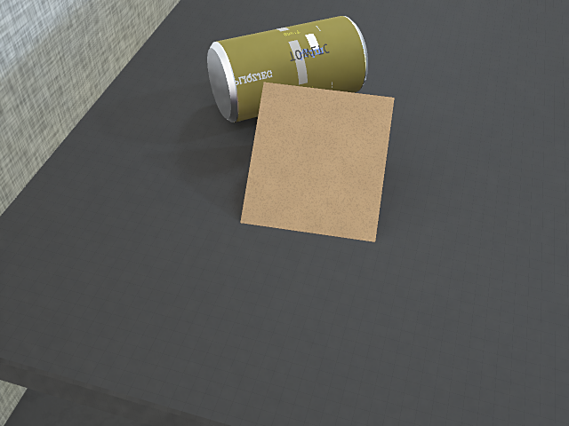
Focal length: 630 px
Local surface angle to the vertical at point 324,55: 42 degrees
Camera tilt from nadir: 43 degrees
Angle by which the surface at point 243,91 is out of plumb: 19 degrees
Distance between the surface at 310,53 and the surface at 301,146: 90 millimetres
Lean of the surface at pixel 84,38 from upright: 0 degrees
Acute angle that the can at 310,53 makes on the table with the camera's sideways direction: 23 degrees
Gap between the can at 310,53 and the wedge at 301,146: 14 millimetres
